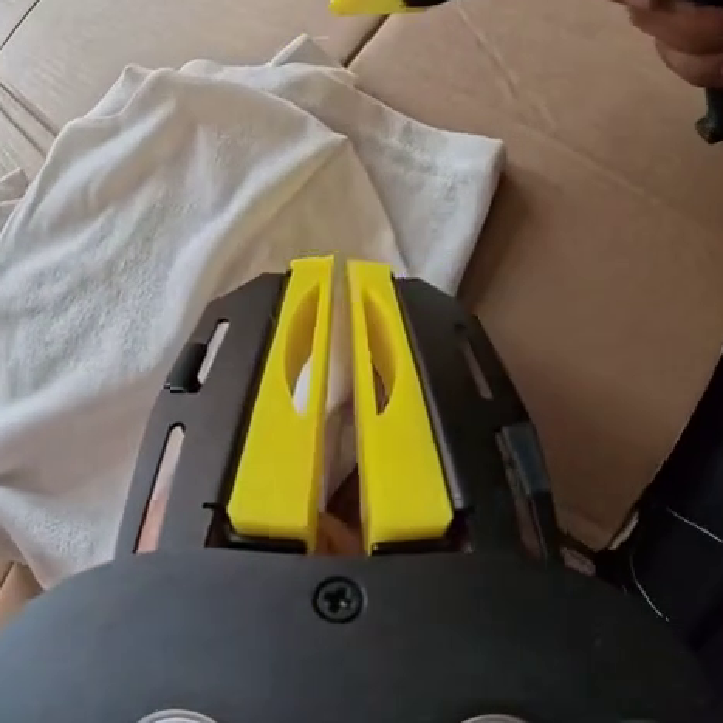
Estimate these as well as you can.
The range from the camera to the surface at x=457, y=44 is 8.0 in.
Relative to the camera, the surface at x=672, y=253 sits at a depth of 7.1 in.
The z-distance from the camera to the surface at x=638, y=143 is 7.2 in.
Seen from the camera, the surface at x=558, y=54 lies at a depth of 7.5 in.
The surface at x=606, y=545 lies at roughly 7.2 in from the camera.
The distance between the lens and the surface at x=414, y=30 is 8.2 in.
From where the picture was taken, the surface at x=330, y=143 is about 7.6 in away.
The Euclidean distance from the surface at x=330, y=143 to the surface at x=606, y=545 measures 9.2 in.
